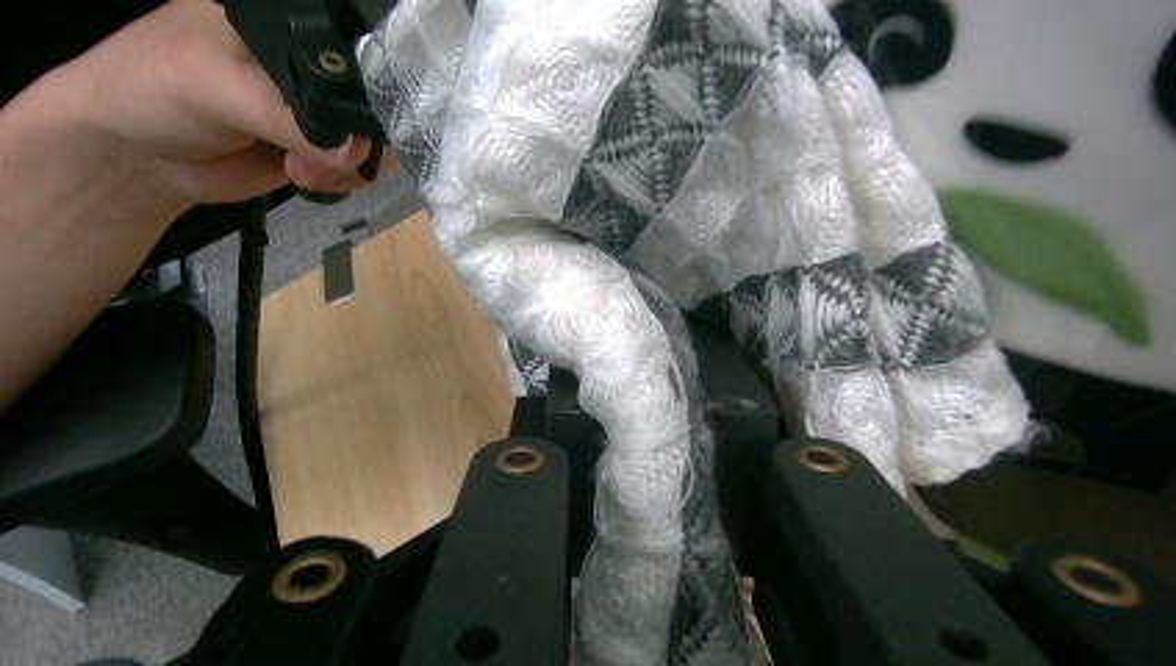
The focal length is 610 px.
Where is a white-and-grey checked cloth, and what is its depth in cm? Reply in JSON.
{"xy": [719, 220], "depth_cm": 8.0}
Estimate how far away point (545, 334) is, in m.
0.078
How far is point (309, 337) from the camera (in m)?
0.387
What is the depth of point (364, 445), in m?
0.342
